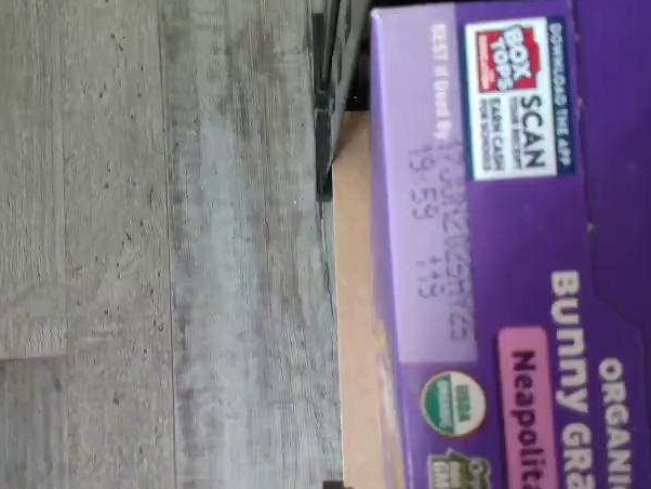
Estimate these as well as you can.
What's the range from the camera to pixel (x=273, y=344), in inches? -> Depth: 14.5 in.
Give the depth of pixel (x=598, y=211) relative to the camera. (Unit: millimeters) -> About 104 mm.
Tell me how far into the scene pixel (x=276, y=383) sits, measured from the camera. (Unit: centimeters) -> Maybe 36.7 cm.
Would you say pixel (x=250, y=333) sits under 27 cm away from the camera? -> no
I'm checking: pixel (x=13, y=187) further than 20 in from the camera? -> no
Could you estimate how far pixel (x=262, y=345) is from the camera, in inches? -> Around 14.5 in.
